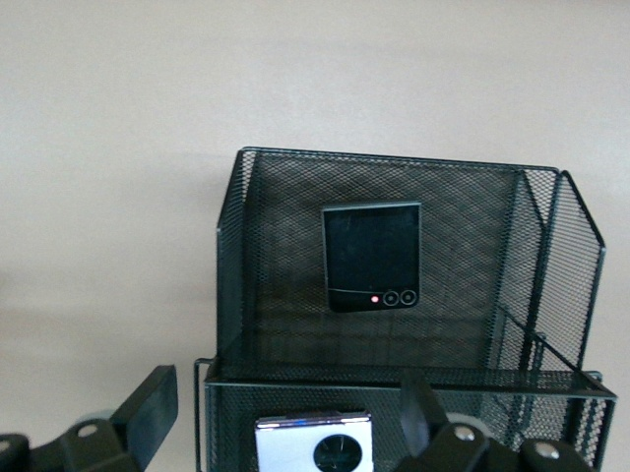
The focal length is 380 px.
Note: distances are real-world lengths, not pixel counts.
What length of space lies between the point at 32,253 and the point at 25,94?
0.471 ft

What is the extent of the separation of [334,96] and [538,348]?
0.270 metres

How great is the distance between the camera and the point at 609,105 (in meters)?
0.345

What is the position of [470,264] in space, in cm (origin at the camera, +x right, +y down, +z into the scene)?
(14.8, 2.6, 36.8)

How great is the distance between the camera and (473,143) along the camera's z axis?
13.70 inches

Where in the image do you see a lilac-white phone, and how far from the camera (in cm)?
[315,444], 24.2 cm

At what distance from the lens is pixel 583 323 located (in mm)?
252

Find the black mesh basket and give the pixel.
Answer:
(561, 256)

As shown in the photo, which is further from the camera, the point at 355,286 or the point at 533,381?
the point at 355,286

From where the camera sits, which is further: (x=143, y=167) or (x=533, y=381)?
(x=143, y=167)

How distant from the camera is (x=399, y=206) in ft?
0.901

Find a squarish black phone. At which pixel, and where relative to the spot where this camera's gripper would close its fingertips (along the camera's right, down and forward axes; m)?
(374, 256), offset (0.053, -0.046, 0.118)

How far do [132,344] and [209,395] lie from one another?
0.627 feet

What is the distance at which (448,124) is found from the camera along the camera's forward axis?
0.344m

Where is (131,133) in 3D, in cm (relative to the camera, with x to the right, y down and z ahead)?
(-16.7, -9.4, 34.0)

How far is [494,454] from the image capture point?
101mm

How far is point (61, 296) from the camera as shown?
367mm

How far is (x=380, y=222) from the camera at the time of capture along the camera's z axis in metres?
0.277

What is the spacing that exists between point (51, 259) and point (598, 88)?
1.742 ft

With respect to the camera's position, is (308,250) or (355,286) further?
(308,250)
